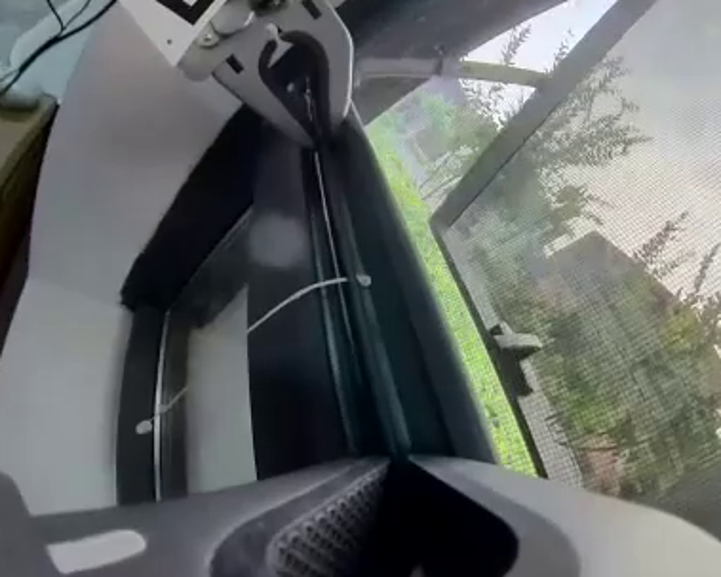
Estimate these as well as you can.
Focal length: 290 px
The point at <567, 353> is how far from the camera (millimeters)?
337 millimeters
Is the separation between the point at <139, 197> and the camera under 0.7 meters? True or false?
True
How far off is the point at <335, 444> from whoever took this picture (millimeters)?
120 millimeters
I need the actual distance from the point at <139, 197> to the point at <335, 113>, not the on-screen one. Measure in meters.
0.439 meters
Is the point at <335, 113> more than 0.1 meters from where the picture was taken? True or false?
True
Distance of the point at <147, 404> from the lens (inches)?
21.9 inches
